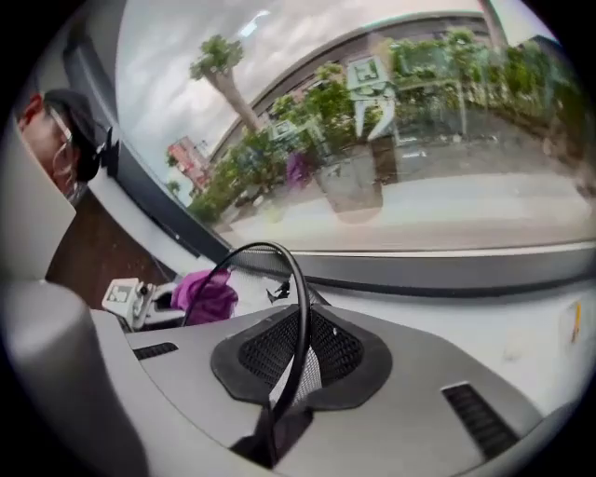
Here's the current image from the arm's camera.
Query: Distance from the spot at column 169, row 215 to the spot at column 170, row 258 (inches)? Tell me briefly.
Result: Around 30.9 in, point to point.
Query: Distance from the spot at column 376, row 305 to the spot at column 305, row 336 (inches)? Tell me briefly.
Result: Around 10.2 in, point to point.
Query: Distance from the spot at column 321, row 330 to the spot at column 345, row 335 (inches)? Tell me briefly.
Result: Around 1.0 in, point to point.
